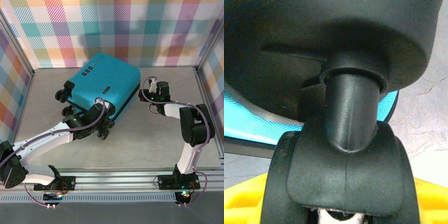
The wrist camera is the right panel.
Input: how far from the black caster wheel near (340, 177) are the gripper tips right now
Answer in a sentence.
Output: From the fingertips, the distance to the black caster wheel near (340, 177) comes to 4.1cm.
